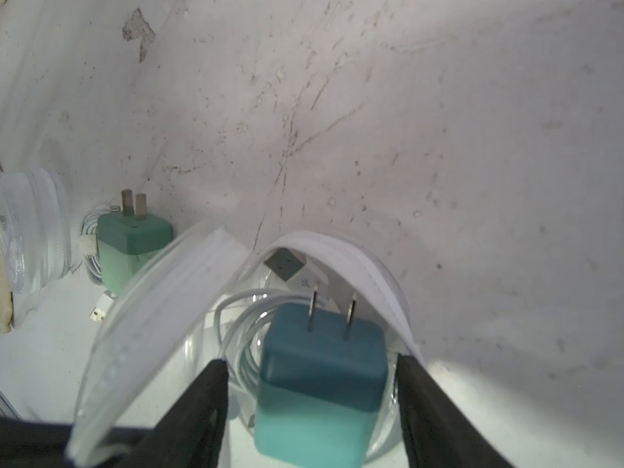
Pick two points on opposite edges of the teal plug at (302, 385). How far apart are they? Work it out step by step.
Physical span ≈ 4.0 cm
Endpoints: (260, 376), (380, 403)
Span in the image = √((380 − 260)² + (403 − 376)²) = 123 px
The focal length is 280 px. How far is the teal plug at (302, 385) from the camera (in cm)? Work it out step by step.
Depth = focal length × physical span ÷ span in the image = 280 × 4.0 ÷ 123 = 9.1 cm
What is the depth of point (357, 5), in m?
0.10
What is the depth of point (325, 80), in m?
0.11
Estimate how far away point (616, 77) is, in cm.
7.3
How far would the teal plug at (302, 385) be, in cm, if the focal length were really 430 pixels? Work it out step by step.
Depth = focal length × physical span ÷ span in the image = 430 × 4.0 ÷ 123 = 14.0 cm
